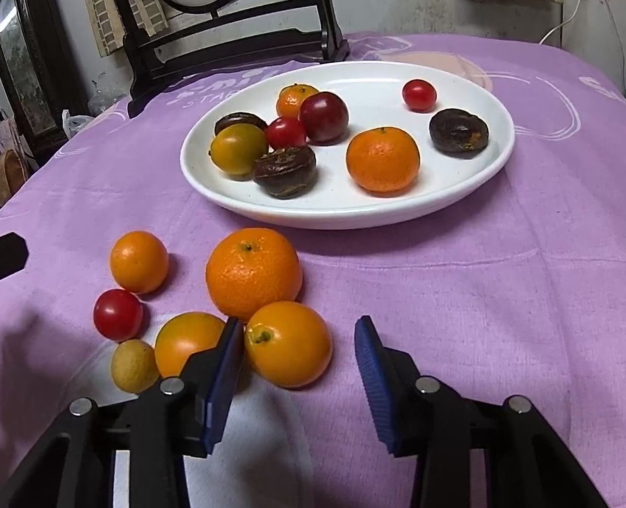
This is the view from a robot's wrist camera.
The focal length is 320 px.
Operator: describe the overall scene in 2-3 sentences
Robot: A black two-jaw gripper is at the bottom of the view, over a table with a purple cloth. Several small round fruits, mostly orange, sit near the jaws, and a dish further back holds more fruit. A dark chair back and a pale wall are behind the table.
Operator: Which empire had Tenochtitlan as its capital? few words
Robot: The Aztec Empire
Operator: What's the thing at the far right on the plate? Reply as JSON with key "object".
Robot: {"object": "dark brown wrinkled oval fruit"}
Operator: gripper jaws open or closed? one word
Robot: Open
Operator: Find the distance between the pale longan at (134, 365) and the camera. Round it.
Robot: 0.13 m
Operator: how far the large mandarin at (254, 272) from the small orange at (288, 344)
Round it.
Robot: 0.04 m
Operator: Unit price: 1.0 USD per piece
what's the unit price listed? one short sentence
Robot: The listed unit price is 1.0 USD per piece.
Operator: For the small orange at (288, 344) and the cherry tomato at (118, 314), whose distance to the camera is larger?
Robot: the cherry tomato
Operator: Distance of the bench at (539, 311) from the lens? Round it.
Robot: 0.12 m
